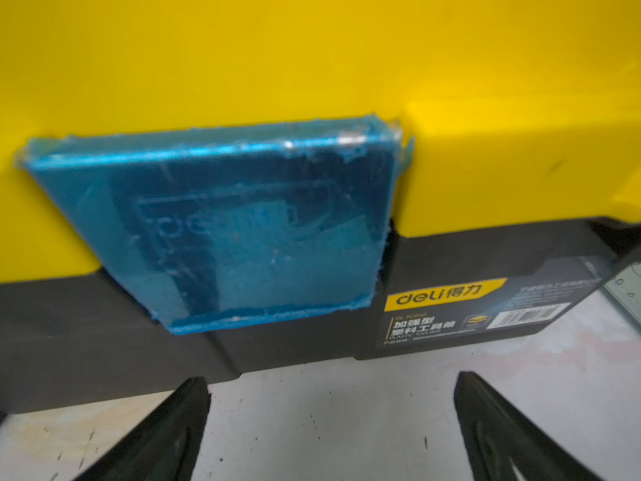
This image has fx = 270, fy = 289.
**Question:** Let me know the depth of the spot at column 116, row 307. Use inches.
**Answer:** 3.4

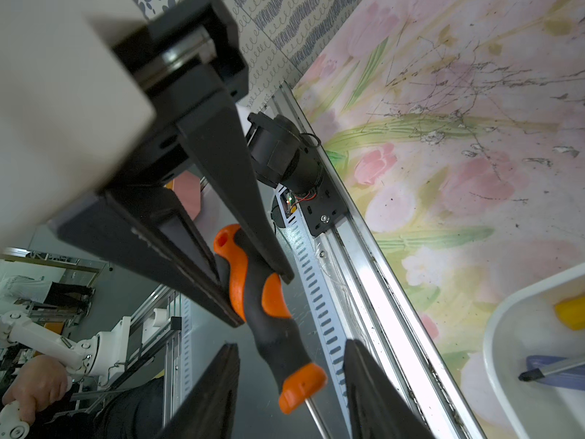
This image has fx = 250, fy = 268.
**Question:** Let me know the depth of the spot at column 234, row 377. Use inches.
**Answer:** 3.6

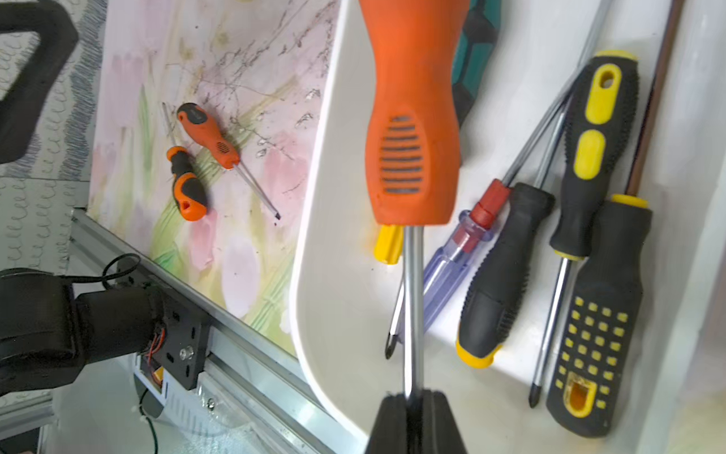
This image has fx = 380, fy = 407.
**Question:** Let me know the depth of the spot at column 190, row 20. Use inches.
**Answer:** 16.5

